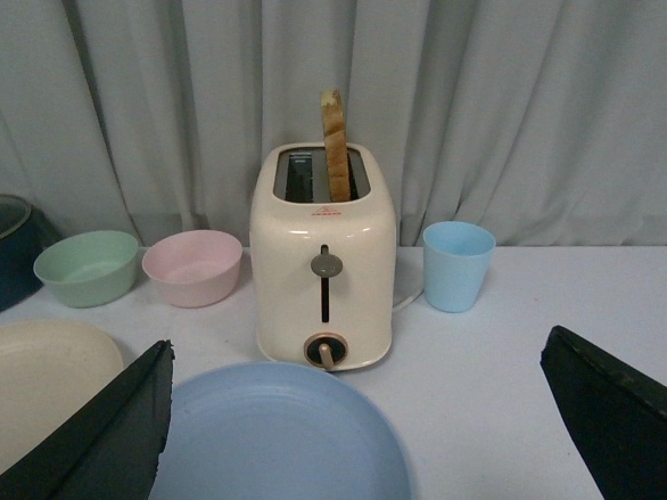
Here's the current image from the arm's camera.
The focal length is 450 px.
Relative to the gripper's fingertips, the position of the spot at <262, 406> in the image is lower.
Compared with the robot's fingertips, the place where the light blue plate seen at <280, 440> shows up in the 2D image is lower.
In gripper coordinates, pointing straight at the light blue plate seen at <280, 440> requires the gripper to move down.
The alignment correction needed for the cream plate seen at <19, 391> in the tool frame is 274 mm left and 263 mm down.
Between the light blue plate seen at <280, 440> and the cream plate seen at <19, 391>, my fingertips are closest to the light blue plate.
